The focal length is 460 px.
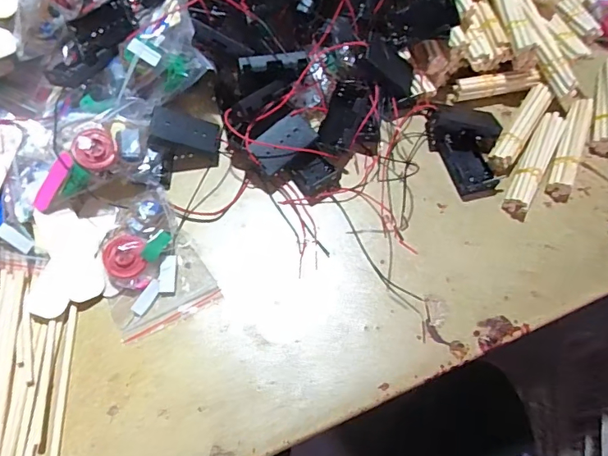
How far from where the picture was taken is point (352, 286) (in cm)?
35.8

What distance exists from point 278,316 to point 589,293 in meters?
0.239

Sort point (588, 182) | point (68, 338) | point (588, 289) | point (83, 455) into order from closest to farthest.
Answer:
point (83, 455), point (68, 338), point (588, 289), point (588, 182)

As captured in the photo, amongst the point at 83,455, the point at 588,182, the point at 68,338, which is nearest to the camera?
the point at 83,455

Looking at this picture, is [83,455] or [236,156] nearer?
[83,455]

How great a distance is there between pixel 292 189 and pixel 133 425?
0.216 metres

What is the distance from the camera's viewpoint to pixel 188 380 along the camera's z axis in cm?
32.5

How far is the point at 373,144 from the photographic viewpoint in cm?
41.2

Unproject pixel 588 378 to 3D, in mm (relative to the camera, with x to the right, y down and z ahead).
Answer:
(408, 216, 681)

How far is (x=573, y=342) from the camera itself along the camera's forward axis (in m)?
0.741

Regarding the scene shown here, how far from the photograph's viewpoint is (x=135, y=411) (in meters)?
0.314

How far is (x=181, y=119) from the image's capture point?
390mm

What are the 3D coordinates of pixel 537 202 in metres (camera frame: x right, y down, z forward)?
(0.195, -0.022, 0.396)

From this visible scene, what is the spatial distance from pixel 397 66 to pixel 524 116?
0.121 m

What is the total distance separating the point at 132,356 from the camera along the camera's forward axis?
33.1 centimetres

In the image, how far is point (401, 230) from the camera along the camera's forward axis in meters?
0.382

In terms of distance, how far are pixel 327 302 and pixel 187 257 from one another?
11.6cm

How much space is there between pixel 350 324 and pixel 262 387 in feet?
0.257

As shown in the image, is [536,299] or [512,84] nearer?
[536,299]

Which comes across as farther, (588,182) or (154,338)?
(588,182)

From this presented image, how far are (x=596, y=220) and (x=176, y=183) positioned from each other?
353 millimetres

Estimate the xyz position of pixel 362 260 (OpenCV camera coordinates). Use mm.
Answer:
(46, 26, 369)

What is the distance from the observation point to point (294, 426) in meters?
0.313
